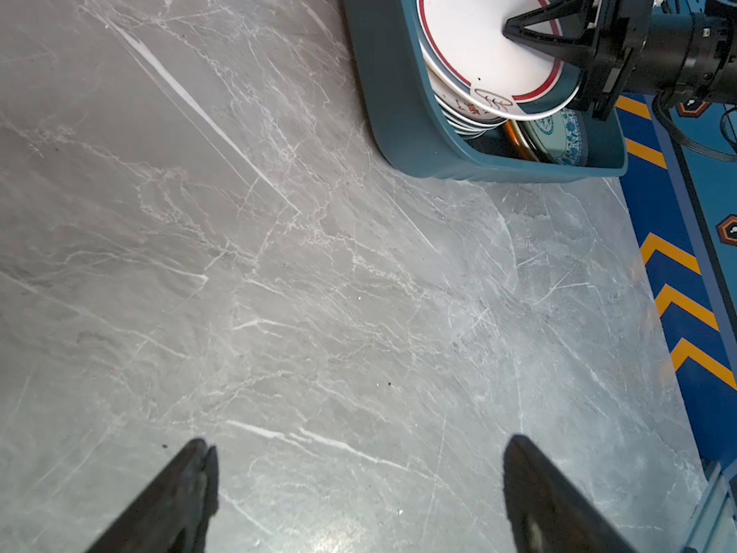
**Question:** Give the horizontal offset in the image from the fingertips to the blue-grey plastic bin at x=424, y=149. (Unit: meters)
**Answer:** 0.046 metres right.

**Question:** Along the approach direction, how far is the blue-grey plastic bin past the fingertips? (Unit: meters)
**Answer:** 0.200 metres.

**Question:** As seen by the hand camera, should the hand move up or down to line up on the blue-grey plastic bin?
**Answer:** Up.

